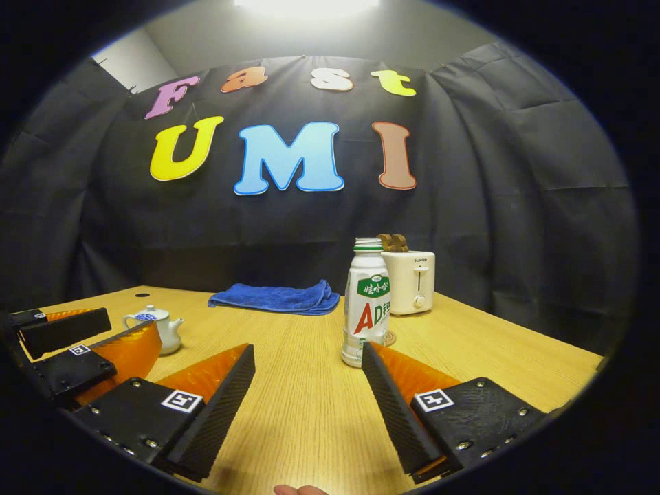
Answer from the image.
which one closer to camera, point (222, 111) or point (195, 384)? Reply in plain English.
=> It looks like point (195, 384) is nearer.
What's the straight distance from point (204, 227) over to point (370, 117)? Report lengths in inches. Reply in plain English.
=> Looks like 28.5 inches.
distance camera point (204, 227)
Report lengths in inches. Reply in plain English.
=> Roughly 24.5 inches.
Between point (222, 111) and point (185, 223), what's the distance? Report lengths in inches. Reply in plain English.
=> Close to 20.3 inches.
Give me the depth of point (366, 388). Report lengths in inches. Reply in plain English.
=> About 8.1 inches.
